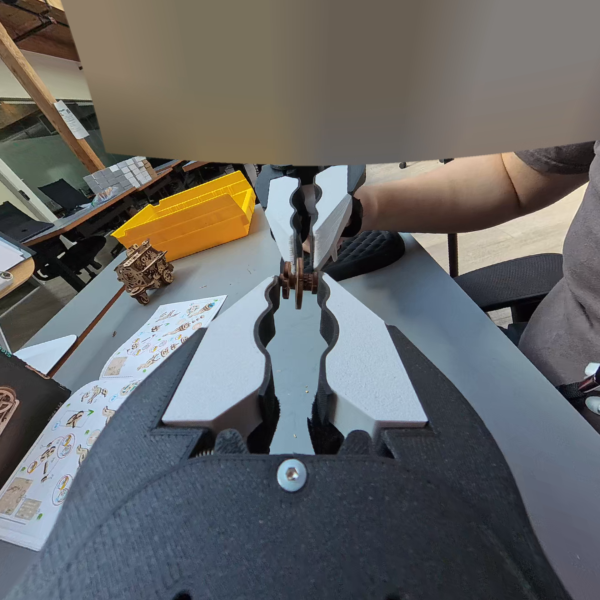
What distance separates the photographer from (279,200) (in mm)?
192

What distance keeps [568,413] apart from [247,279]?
1.280 ft

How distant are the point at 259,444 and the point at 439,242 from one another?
5.479 ft

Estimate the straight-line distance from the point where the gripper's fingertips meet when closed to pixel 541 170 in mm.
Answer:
317

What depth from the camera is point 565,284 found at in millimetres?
243

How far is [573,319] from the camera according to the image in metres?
0.219

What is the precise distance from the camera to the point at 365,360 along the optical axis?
0.264 ft

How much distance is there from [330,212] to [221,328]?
0.112 metres

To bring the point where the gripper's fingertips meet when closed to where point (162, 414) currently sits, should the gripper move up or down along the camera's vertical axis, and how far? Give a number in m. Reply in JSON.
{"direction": "down", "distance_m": 0.044}

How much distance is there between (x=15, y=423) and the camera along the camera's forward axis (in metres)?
0.273

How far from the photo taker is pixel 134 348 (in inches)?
14.17

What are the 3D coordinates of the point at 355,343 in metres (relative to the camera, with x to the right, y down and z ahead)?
(0.019, 0.015, 0.087)

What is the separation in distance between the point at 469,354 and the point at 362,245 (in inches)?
7.80

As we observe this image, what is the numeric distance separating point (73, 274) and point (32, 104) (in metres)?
4.977

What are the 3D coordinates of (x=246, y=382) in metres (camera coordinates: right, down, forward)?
(-0.016, 0.024, 0.073)

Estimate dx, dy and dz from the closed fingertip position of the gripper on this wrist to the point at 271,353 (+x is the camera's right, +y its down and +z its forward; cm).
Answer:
(-3.2, 7.5, 13.2)

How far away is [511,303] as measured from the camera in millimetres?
381

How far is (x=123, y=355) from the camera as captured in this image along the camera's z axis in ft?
1.165

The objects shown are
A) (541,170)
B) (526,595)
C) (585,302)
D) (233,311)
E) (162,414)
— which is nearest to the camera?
(526,595)

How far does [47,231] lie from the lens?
1958mm

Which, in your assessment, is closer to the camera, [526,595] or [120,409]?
[526,595]

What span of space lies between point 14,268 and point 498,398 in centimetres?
63.4

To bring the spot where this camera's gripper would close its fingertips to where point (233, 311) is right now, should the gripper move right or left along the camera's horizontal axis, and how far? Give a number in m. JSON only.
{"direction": "left", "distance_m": 0.027}

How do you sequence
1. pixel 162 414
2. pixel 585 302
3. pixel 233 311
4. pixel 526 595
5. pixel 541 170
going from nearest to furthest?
pixel 526 595, pixel 162 414, pixel 233 311, pixel 585 302, pixel 541 170

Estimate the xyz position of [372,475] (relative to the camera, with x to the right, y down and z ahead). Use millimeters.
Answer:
(15, 35, 50)

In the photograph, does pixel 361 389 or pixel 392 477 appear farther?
pixel 361 389

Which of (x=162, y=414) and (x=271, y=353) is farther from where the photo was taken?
(x=271, y=353)
